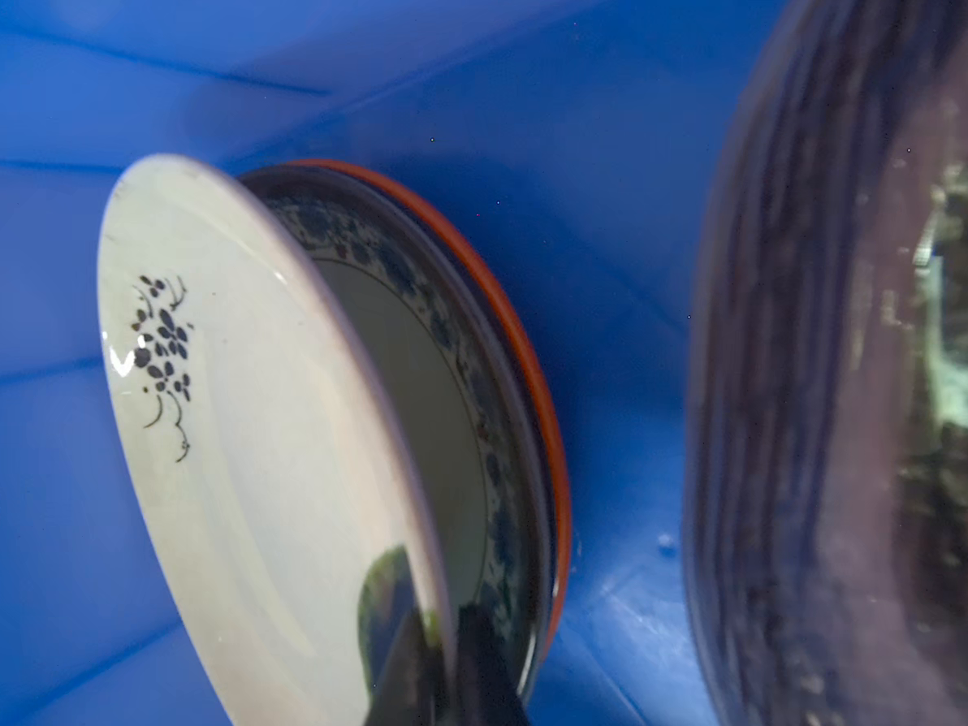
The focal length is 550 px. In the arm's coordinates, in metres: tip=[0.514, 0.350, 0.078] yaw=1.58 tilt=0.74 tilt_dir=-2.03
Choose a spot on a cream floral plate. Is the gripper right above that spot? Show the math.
Cream floral plate: pixel (238, 442)
Spot straight below the gripper: (502, 576)
Error right in the picture ≈ -0.089 m
Error up in the picture ≈ 0.008 m
Picture right, in the arm's axes = (cos(yaw), sin(yaw)) = (cos(1.58), sin(1.58)) = (-0.009, 1.000)
Picture up, in the arm's axes = (-sin(yaw), cos(yaw)) = (-1.000, -0.009)
Move = error right × picture right + error up × picture up = -0.089 × (-0.009, 1.000) + 0.008 × (-1.000, -0.009) = (-0.007, -0.089) m
Goal = tip + move = (0.514, 0.350) + (-0.007, -0.089) = (0.507, 0.261) m
Distance to move = √((-0.007)² + (-0.089)²) = 0.089 m
Lined up (within 0.02 m)? 0.089 ≥ 0.02, so no
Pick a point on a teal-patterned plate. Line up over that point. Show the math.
Teal-patterned plate: pixel (467, 373)
Spot straight below the gripper: (502, 576)
Error right in the picture ≈ -0.009 m
Error up in the picture ≈ 0.039 m
Picture right, in the arm's axes = (cos(yaw), sin(yaw)) = (cos(1.58), sin(1.58)) = (-0.009, 1.000)
Picture up, in the arm's axes = (-sin(yaw), cos(yaw)) = (-1.000, -0.009)
Move = error right × picture right + error up × picture up = -0.009 × (-0.009, 1.000) + 0.039 × (-1.000, -0.009) = (-0.039, -0.009) m
Goal = tip + move = (0.514, 0.350) + (-0.039, -0.009) = (0.475, 0.341) m
Distance to move = √((-0.039)² + (-0.009)²) = 0.040 m
Lined up to begin with (within 0.02 m)? 0.040 ≥ 0.02, so no
